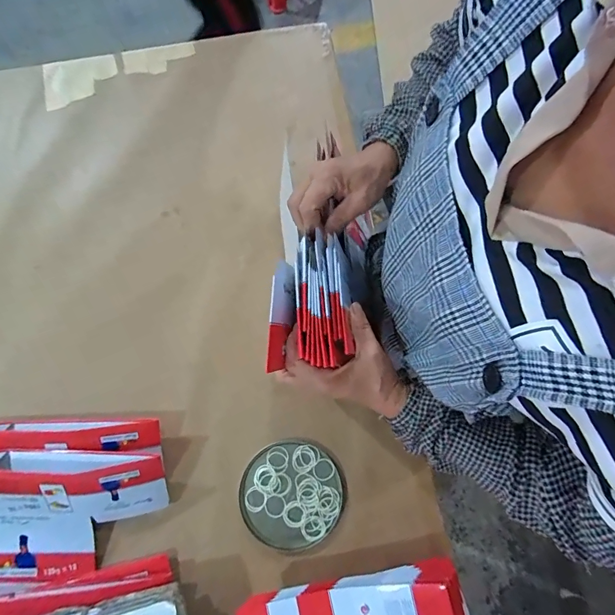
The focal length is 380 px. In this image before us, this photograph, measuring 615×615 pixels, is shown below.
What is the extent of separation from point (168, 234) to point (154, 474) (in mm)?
421

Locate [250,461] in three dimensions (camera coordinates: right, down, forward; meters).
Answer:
(-0.096, 0.261, 0.641)

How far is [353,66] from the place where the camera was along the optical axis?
160.3 centimetres

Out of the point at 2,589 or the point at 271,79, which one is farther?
the point at 271,79

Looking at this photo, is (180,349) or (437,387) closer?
(437,387)

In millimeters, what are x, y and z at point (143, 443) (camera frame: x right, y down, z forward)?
(-263, 218, 609)

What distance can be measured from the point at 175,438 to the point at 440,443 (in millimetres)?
456

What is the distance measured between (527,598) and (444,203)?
164.2cm

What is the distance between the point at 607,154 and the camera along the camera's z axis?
0.180 m

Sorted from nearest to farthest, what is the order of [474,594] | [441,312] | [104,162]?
[441,312] < [104,162] < [474,594]

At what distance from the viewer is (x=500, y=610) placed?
129.1 cm

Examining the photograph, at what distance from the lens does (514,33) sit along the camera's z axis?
22.7 cm

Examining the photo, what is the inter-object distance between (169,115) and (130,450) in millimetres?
635

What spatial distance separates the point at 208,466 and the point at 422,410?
42.3 cm

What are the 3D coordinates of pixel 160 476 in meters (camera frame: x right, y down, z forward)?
(-0.227, 0.262, 0.587)

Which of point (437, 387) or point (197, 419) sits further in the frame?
point (197, 419)

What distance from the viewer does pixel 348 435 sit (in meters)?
0.671

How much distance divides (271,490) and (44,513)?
346 mm

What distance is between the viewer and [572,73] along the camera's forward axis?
0.191 metres

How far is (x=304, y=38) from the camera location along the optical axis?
811 mm

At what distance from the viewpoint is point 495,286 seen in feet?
0.776

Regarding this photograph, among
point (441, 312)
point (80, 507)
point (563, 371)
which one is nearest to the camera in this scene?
point (563, 371)

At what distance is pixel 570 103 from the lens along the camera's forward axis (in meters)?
0.185
